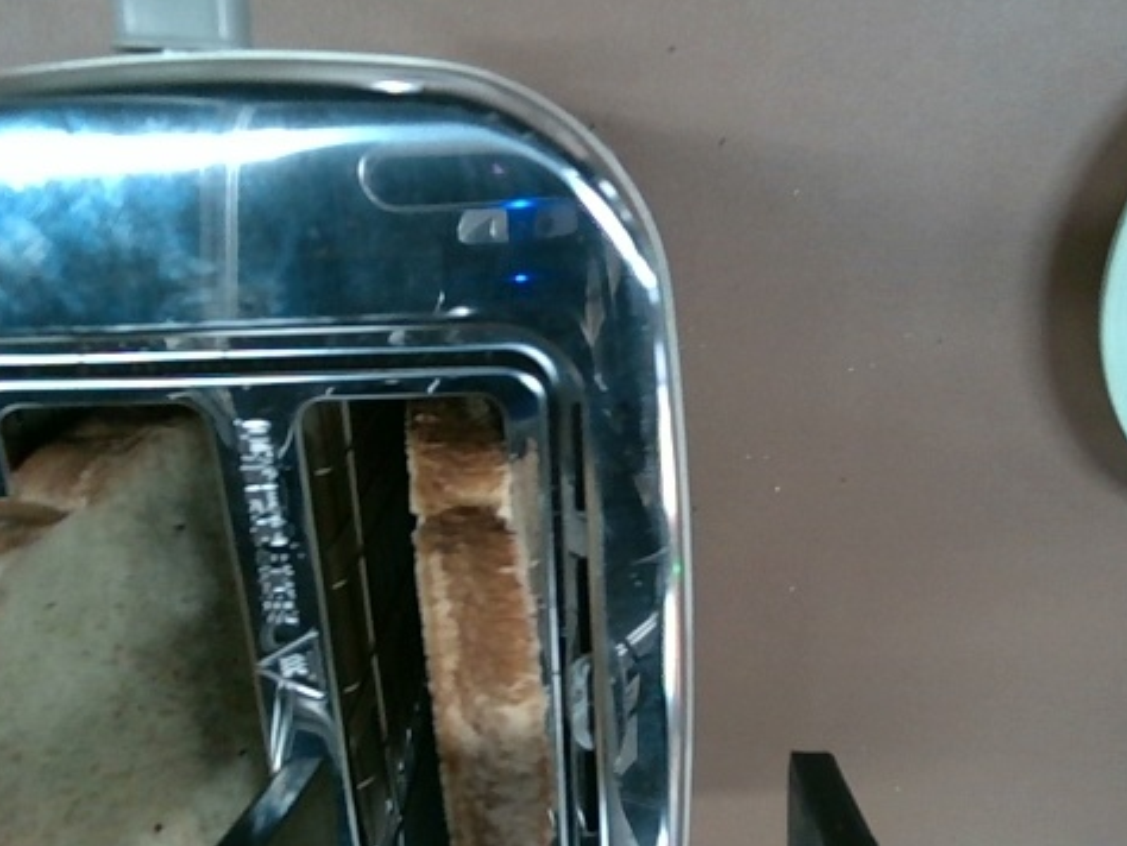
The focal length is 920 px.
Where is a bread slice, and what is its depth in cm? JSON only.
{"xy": [474, 514], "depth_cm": 16.3}
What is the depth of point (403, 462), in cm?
20.3
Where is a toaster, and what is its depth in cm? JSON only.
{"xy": [284, 245], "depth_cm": 14.9}
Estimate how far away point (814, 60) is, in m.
0.315
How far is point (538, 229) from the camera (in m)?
0.150
